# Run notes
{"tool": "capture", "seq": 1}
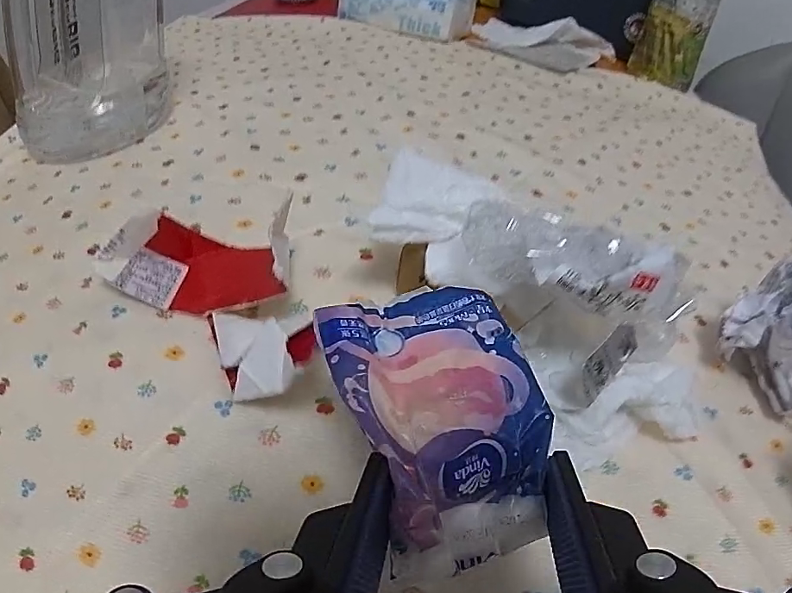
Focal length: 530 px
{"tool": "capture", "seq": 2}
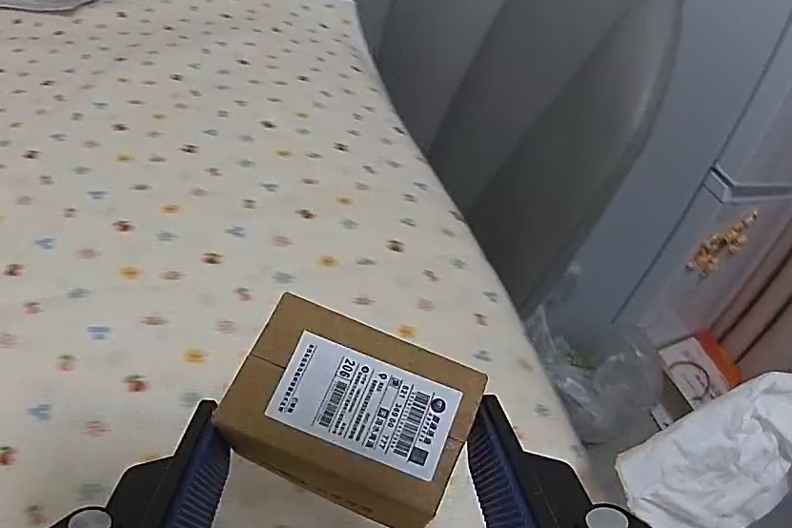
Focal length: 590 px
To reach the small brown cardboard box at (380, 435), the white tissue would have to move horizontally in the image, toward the left.
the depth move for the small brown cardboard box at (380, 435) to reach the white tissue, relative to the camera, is farther
